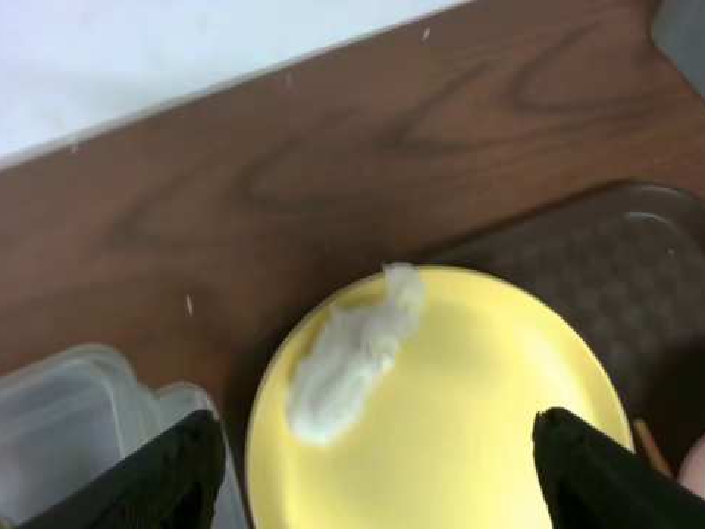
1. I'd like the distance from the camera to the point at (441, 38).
364mm
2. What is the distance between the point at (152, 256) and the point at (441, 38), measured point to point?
266mm
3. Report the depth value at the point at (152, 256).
323mm
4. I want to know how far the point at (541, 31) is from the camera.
353mm
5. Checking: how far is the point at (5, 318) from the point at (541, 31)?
428mm
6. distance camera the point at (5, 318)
321mm
